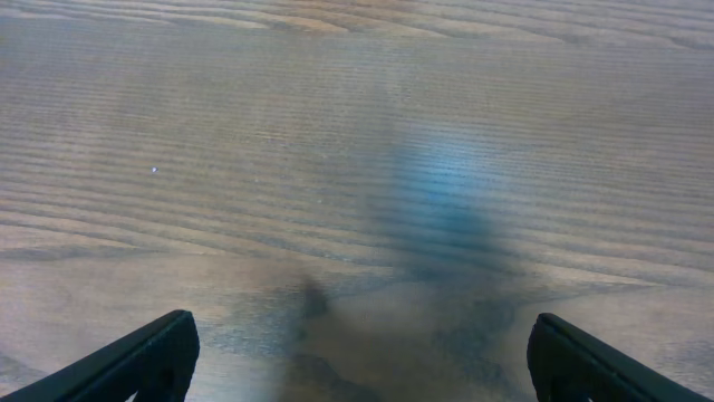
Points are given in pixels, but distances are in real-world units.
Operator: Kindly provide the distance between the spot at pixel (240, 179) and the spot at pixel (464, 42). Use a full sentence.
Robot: Taking depth into account, the spot at pixel (240, 179) and the spot at pixel (464, 42) are 18.8 cm apart.
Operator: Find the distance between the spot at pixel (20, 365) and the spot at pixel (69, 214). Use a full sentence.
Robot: The spot at pixel (69, 214) lies at a distance from the spot at pixel (20, 365) of about 7.8 cm.
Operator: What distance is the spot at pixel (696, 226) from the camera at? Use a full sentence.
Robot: The camera is separated from the spot at pixel (696, 226) by 19.6 cm.
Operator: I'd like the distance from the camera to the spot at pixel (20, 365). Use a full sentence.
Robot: Judging by eye, the spot at pixel (20, 365) is 17.0 cm from the camera.
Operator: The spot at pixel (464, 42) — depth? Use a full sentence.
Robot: The distance from the camera to the spot at pixel (464, 42) is 26.5 cm.
